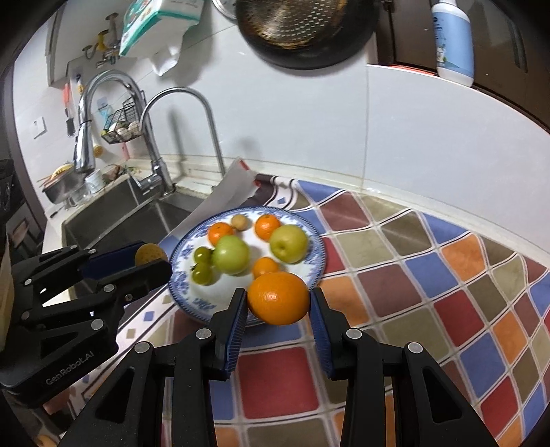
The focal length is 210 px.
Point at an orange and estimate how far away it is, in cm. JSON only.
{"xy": [277, 295], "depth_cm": 10.8}
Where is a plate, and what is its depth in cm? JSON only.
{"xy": [201, 301], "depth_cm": 23.1}
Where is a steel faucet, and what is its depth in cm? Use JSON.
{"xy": [159, 166], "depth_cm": 48.1}
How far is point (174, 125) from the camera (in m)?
0.491
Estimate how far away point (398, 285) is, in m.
0.228
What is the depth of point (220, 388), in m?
0.160
